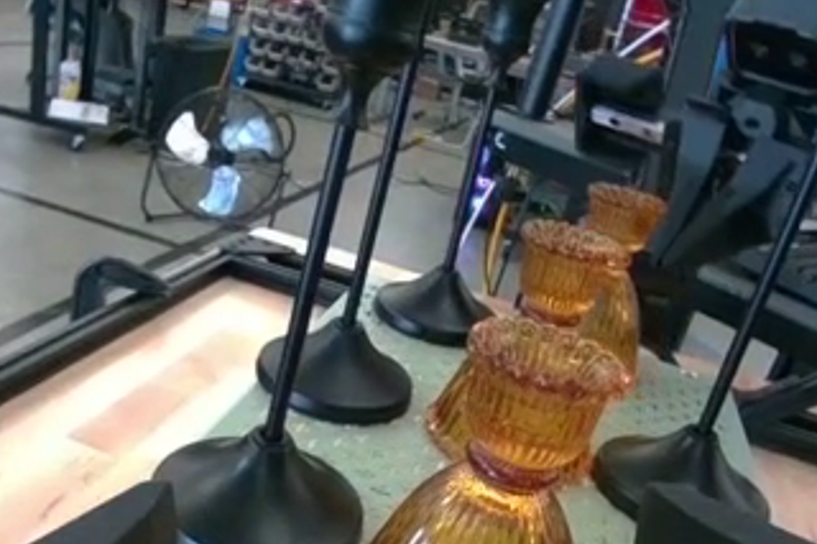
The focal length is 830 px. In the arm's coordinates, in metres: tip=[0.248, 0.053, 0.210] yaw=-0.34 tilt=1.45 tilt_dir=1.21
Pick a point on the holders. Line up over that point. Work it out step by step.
Holders: pixel (496, 532)
Spot straight below the gripper: below the picture
Offset right in the picture ≈ 0.043 m
Offset up in the picture ≈ 0.083 m
Picture right, in the arm's axes = (cos(yaw), sin(yaw)) = (cos(-0.34), sin(-0.34)) = (0.943, -0.333)
Picture up, in the arm's axes = (-sin(yaw), cos(yaw)) = (0.333, 0.943)
Move = offset right * picture right + offset up * picture up = 0.043 * (0.943, -0.333) + 0.083 * (0.333, 0.943) = (0.068, 0.064) m
New position = tip + move = (0.248, 0.053) + (0.068, 0.064) = (0.316, 0.117) m
Length of the move = sqrt(0.068^2 + 0.064^2) = 0.093 m
Lined up before moving (within 0.02 m)? 0.093 >= 0.02, so no
